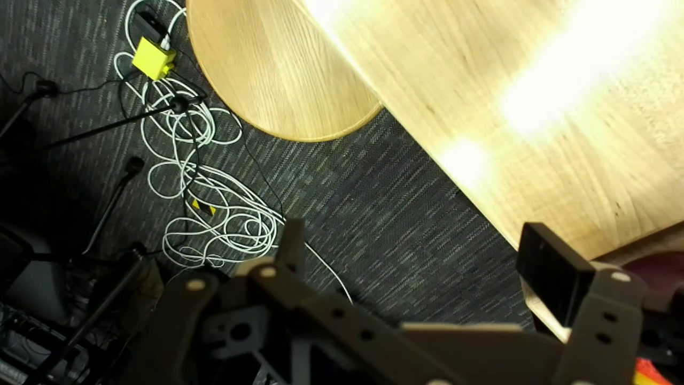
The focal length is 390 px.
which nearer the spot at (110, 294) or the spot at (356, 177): the spot at (356, 177)
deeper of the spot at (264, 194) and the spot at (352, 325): the spot at (264, 194)
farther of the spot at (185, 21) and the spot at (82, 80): the spot at (82, 80)
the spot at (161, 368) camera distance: 0.08 metres
